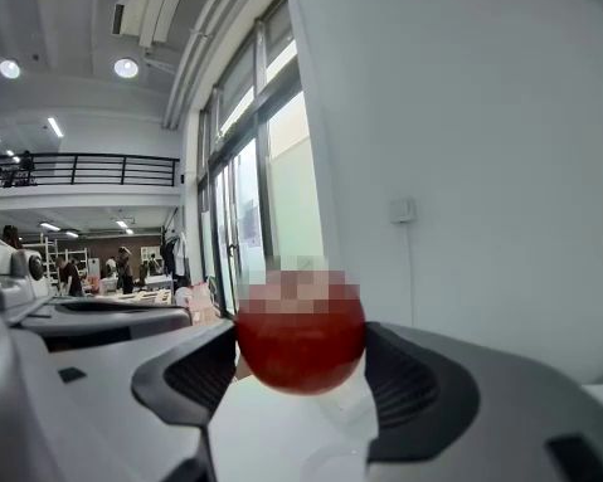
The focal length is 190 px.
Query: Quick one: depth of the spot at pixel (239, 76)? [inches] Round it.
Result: about 92in
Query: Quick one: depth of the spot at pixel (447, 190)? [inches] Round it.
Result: about 19in
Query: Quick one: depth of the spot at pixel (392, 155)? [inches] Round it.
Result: about 23in
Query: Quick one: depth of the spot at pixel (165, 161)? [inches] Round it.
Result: about 158in
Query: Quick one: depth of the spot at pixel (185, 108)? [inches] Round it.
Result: about 139in
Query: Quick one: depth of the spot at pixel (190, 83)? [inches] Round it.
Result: about 114in
